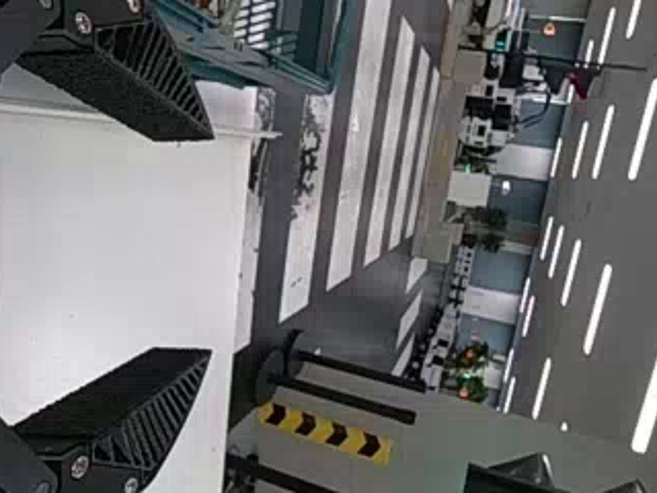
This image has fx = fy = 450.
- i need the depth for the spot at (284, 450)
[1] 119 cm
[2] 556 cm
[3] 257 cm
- [3]
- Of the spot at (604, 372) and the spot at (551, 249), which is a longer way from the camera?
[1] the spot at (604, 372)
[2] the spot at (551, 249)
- [2]
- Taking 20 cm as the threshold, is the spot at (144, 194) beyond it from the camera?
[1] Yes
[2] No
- [1]
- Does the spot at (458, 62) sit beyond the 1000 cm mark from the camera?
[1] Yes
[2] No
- [2]
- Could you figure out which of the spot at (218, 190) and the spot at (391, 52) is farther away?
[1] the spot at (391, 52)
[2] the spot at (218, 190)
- [1]
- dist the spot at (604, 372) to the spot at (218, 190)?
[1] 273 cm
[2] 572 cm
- [2]
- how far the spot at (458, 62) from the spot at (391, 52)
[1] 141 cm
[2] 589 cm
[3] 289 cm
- [3]
